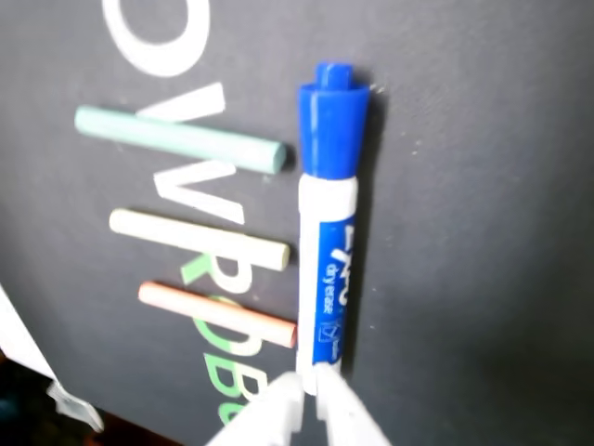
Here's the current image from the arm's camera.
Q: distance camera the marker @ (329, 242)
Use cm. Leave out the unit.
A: 9.5
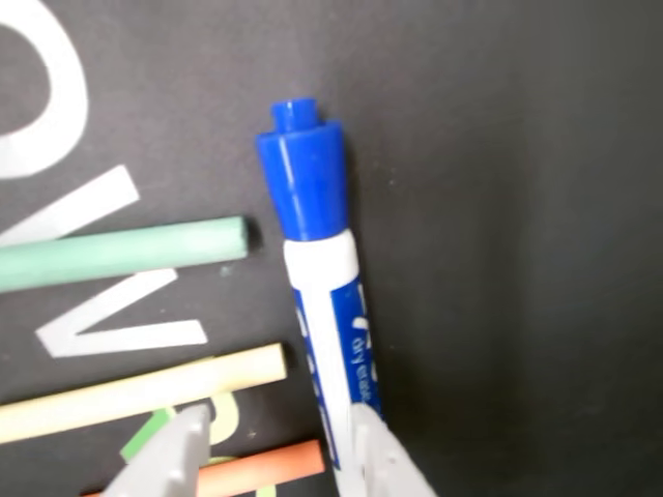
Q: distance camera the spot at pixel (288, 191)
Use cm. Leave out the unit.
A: 7.2
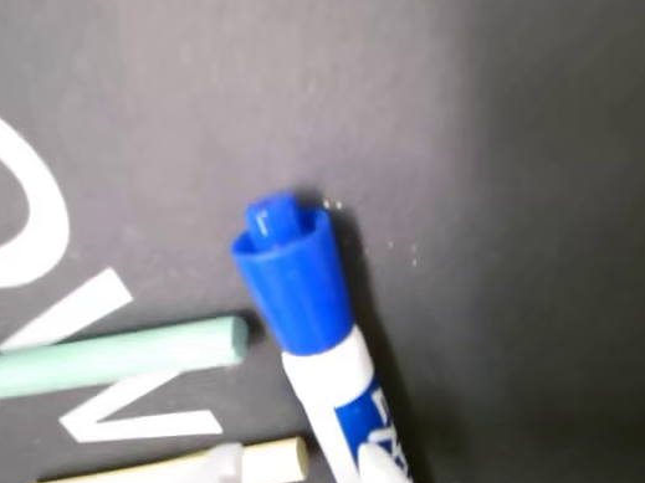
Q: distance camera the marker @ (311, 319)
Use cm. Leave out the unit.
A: 7.5
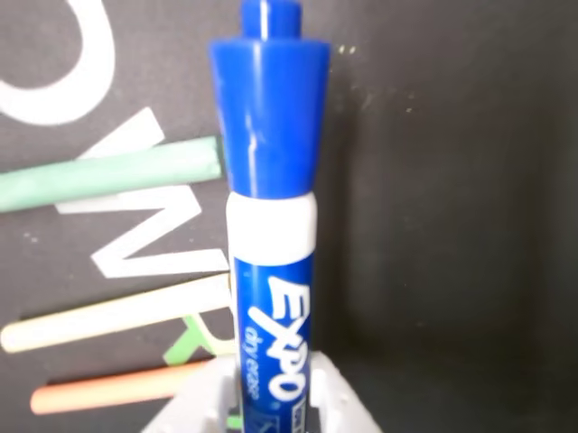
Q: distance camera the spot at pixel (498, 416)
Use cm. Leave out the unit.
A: 12.9
